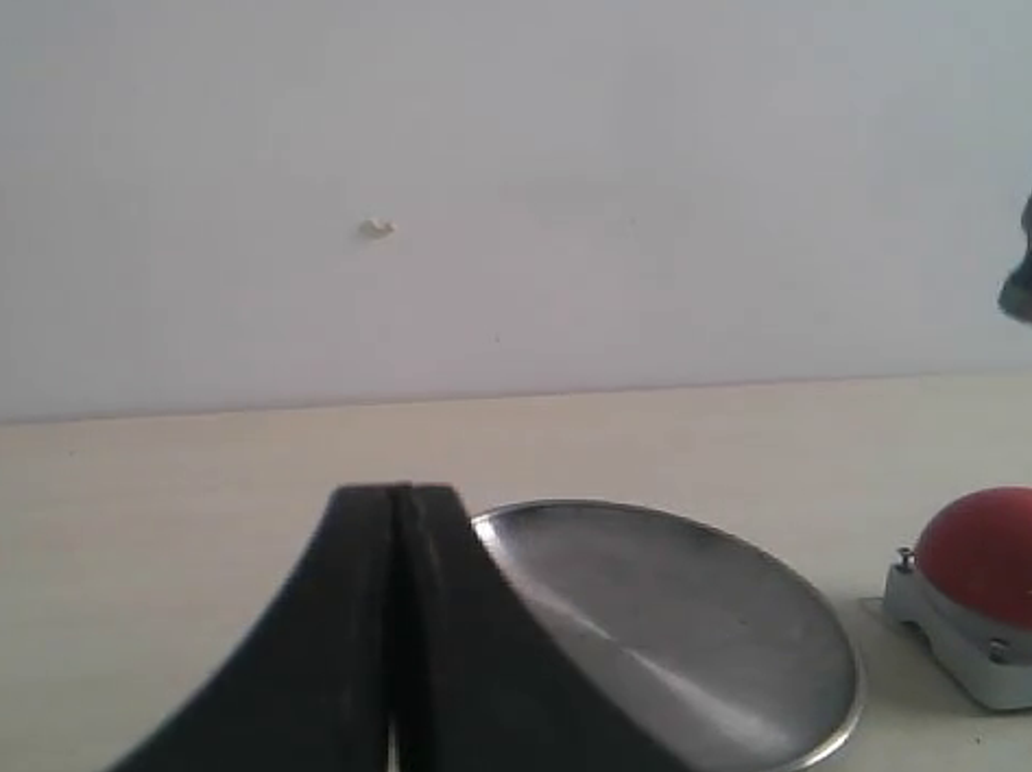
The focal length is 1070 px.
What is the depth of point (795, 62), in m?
0.695
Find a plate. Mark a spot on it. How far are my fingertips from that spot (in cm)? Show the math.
Where the fingertips would meet: pixel (406, 562), depth ≈ 12.0 cm
Plate: pixel (679, 631), depth ≈ 49.4 cm
Ahead = object depth - fingertip depth = 49.4 - 12.0 = 37.4 cm
Right of the fingertips ≈ 13.0 cm
Down from the fingertips ≈ 13.0 cm
Distance = √(ahead² + right² + down²) = √(37.4² + 13.0² + 13.0²) = 41.7 cm
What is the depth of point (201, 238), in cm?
66.2
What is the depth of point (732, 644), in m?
0.484
